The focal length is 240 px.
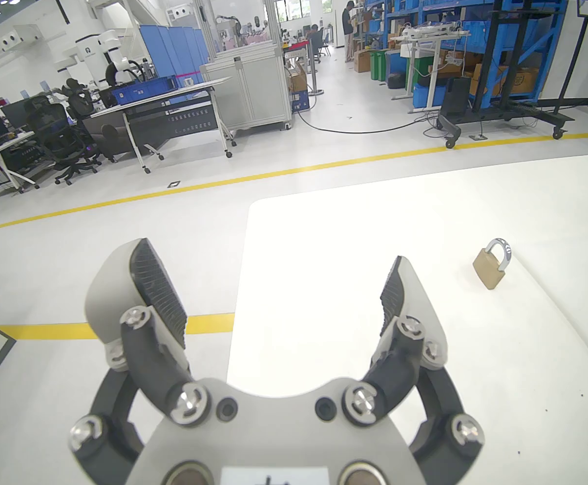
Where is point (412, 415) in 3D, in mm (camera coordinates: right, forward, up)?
(116, 221, -169)

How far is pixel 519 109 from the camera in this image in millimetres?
2045

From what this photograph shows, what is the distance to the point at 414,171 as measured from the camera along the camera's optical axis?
74.04 inches

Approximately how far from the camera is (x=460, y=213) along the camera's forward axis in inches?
16.12

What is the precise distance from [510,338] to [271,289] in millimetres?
296

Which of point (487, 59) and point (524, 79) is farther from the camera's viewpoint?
point (524, 79)

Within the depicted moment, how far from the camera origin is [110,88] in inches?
105.49

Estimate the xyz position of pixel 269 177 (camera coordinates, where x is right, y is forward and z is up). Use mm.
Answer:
(-222, 2150, 595)

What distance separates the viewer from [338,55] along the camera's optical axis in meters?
6.157

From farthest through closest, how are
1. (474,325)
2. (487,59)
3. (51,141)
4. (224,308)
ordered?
(51,141)
(487,59)
(224,308)
(474,325)

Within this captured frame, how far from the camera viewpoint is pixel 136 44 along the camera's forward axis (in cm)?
365.4

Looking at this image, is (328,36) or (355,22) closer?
(355,22)

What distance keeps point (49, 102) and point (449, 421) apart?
460.7 cm

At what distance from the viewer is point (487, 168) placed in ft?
1.614

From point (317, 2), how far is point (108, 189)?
6247 millimetres

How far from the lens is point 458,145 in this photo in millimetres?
2044

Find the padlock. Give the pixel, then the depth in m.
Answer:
[489,274], 0.300 m

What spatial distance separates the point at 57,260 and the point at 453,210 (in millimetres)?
2509
